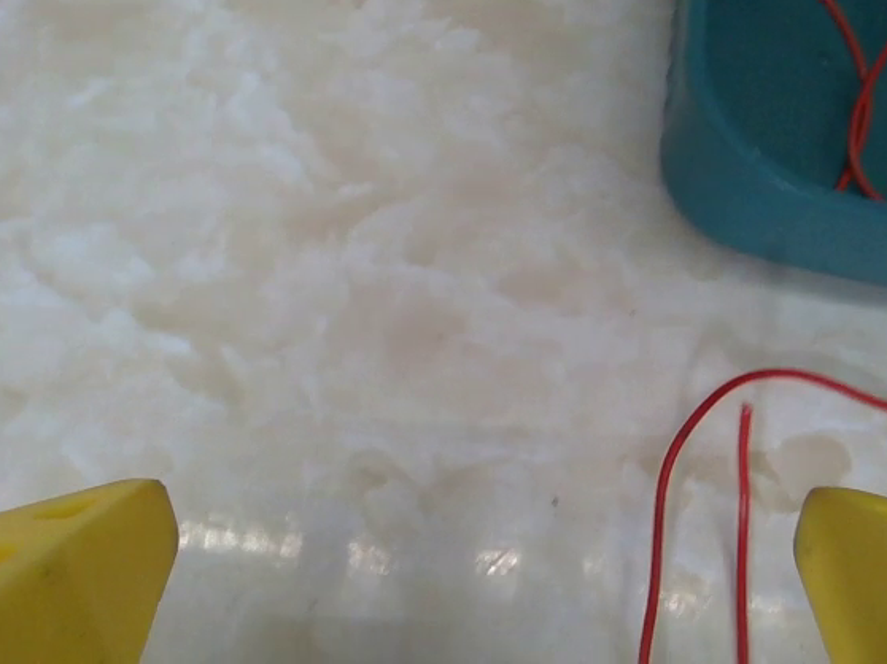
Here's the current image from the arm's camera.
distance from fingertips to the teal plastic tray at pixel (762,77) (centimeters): 25.3
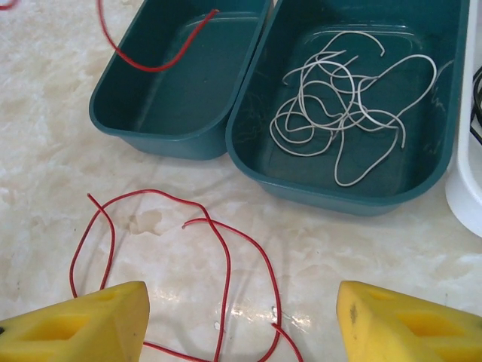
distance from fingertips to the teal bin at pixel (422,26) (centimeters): 33.6
